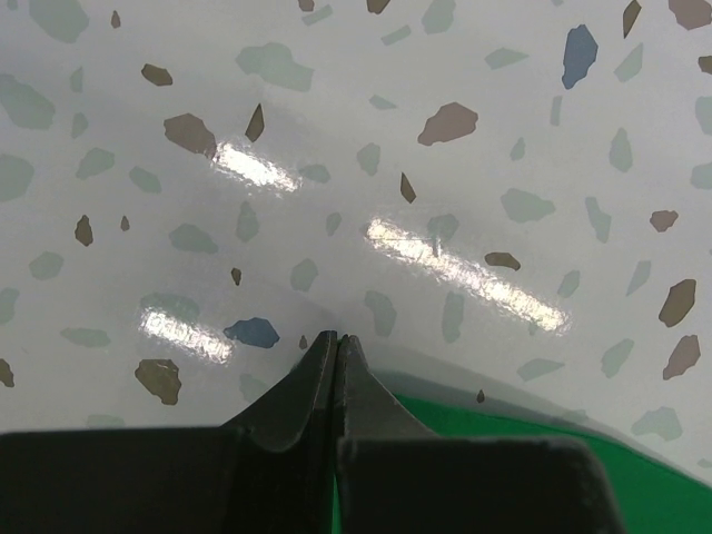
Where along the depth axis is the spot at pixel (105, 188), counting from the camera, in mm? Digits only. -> 149
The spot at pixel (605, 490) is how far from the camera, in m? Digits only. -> 0.031
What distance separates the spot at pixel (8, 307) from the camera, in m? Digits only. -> 0.152
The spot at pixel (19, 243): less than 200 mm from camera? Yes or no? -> yes
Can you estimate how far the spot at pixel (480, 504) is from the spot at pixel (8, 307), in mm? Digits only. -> 182
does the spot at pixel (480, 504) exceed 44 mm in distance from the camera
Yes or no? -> no
